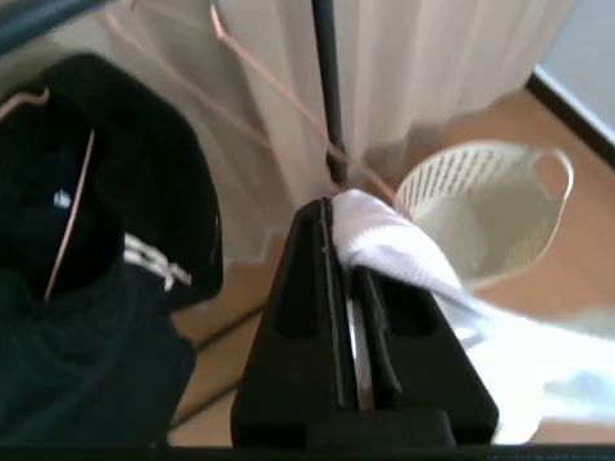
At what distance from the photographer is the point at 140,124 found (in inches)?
21.89

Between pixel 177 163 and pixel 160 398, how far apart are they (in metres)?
0.35

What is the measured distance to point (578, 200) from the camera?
1.44 metres

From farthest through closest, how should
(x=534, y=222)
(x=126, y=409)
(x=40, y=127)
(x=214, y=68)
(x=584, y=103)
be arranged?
(x=584, y=103) > (x=534, y=222) > (x=214, y=68) > (x=126, y=409) > (x=40, y=127)

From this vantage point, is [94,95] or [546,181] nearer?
[94,95]

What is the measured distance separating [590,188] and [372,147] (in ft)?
2.58

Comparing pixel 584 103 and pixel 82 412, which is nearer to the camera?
pixel 82 412

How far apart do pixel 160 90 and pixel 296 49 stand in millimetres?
280

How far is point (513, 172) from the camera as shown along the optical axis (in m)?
1.22

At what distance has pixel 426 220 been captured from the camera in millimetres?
1430

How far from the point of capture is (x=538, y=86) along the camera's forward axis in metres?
1.56

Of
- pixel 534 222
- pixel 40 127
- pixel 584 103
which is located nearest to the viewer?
pixel 40 127

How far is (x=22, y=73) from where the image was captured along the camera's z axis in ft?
1.71

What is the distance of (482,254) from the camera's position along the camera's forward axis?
134.7 centimetres

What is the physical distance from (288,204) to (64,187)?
2.857 ft

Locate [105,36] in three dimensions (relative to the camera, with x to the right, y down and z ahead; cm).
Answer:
(-27.2, -26.2, 56.4)

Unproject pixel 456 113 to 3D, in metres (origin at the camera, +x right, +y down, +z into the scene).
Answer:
(0.525, -0.414, 1.480)

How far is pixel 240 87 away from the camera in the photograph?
2.548 feet

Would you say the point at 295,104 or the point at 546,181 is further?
the point at 546,181

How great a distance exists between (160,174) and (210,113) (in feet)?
0.84

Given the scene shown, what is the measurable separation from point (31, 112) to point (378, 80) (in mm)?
807

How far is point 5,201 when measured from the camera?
409mm

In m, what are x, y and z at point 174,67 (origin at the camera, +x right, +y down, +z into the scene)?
(-0.217, -0.267, 0.685)
